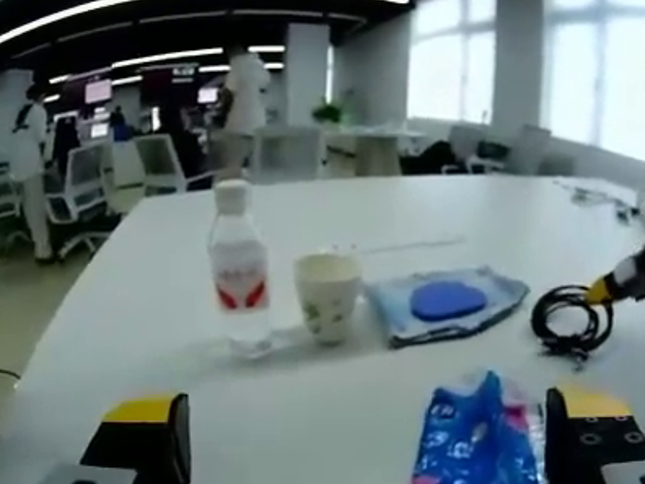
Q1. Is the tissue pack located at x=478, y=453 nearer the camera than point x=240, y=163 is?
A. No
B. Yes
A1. B

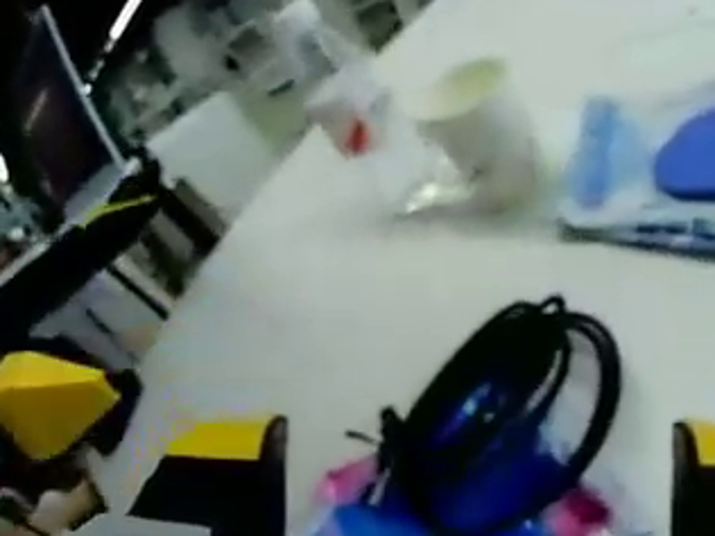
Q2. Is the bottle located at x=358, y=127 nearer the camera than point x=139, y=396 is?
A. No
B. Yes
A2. B

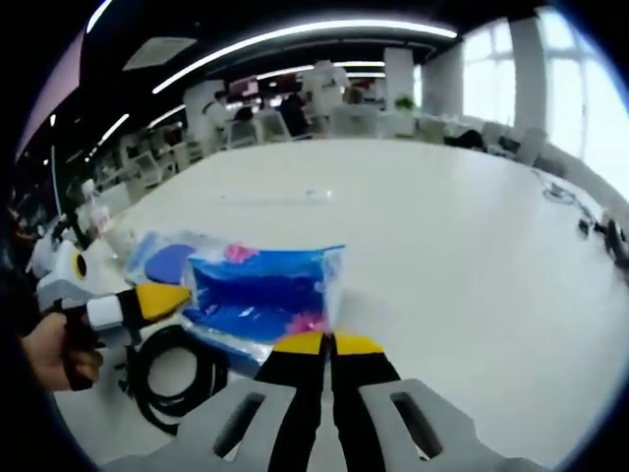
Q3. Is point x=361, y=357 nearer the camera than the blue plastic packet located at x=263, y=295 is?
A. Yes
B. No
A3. A

